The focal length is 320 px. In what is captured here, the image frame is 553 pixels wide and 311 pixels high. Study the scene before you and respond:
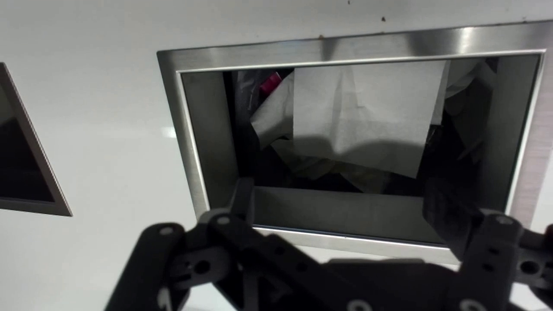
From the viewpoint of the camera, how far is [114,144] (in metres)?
0.33

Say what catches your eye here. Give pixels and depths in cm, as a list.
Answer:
- white paper towel (367,108): 35.1 cm

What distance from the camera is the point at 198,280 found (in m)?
0.12

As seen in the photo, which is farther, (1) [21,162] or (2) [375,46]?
(1) [21,162]

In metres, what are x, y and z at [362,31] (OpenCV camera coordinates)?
(0.057, -0.085, 0.214)

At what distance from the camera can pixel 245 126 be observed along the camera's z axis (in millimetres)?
456

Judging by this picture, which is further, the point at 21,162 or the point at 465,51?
the point at 21,162

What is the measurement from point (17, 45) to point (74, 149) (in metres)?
0.11

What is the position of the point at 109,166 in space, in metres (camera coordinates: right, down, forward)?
(-0.185, 0.011, 0.348)

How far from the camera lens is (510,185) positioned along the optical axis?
22.7 cm

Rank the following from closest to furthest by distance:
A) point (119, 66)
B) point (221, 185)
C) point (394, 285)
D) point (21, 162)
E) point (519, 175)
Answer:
point (394, 285)
point (519, 175)
point (119, 66)
point (221, 185)
point (21, 162)

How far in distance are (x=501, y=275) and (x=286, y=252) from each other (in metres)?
0.06

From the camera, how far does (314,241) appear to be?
11.76 inches

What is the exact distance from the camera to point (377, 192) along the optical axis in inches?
17.99

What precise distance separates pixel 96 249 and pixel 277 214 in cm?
27.1

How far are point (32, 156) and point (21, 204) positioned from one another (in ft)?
0.32

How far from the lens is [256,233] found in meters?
0.10

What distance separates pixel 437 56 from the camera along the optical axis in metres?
0.20
